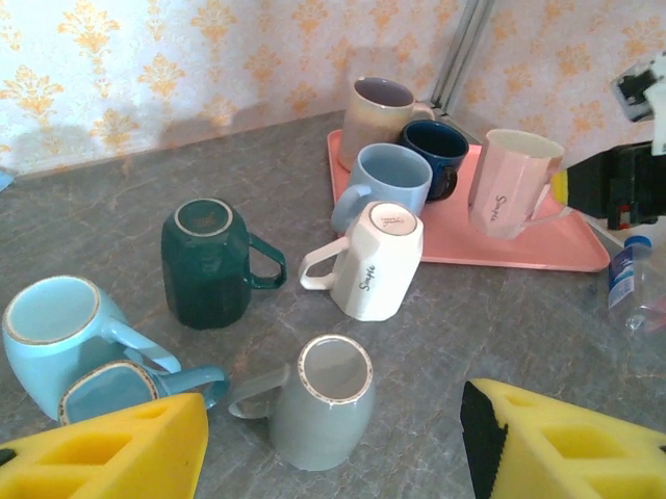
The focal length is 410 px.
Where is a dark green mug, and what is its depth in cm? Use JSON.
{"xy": [211, 281], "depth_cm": 34.8}
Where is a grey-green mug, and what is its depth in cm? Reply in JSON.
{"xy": [319, 413], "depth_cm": 26.5}
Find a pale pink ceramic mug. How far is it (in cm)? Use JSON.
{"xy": [518, 161], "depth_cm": 41.7}
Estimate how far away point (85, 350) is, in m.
0.27
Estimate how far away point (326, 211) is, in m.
0.54
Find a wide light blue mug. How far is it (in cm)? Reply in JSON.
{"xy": [389, 172], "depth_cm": 52.3}
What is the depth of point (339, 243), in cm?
39.6
